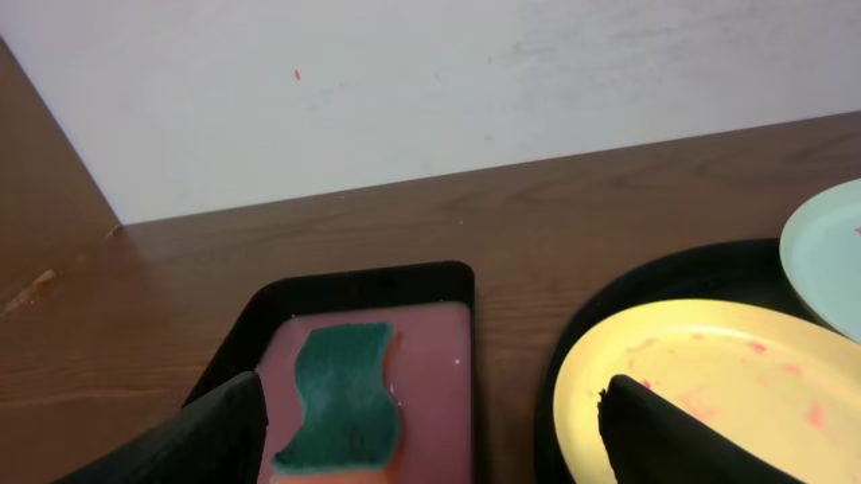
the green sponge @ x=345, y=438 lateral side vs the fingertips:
left
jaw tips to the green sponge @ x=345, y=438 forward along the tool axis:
101 mm
